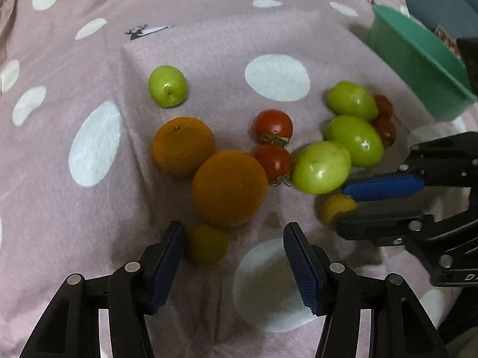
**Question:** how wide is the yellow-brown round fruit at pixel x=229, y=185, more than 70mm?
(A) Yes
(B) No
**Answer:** (B)

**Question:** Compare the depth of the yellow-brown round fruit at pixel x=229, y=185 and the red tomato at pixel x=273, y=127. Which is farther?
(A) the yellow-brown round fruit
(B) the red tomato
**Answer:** (B)

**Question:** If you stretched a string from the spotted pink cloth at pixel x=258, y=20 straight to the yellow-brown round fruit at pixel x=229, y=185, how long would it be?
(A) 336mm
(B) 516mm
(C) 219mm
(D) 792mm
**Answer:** (C)

